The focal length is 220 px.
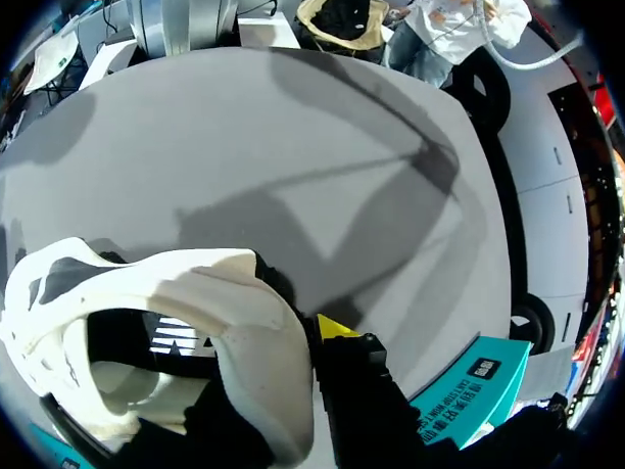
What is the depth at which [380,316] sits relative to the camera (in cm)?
24.6

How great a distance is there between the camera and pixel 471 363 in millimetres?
266

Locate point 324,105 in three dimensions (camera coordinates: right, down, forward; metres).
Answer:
(0.017, -0.180, 0.265)

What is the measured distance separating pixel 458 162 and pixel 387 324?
0.38 m

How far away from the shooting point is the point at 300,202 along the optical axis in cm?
23.1

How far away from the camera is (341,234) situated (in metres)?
0.24

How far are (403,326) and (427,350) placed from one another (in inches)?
3.25

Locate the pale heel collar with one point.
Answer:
(246, 330)

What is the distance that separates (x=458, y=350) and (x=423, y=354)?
122 millimetres

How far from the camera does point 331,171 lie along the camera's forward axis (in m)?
0.25

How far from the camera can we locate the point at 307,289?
0.22 metres

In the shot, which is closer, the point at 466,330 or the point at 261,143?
the point at 261,143

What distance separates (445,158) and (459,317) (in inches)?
12.11

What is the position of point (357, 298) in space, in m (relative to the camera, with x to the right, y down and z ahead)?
(0.053, 0.074, 0.239)

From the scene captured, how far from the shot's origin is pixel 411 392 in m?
0.25

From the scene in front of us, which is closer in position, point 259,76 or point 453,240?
point 259,76

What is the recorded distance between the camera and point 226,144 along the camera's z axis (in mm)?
210

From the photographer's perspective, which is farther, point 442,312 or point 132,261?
point 442,312
